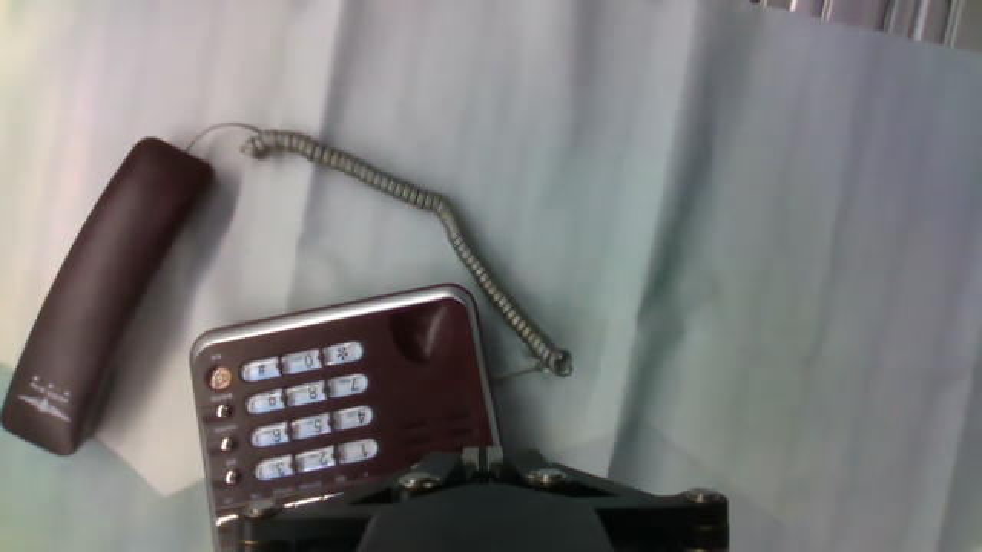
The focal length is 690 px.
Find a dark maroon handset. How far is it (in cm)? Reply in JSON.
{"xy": [161, 178], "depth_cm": 38.9}
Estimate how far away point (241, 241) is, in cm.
41.6
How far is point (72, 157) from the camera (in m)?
0.413
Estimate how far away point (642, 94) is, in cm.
41.9
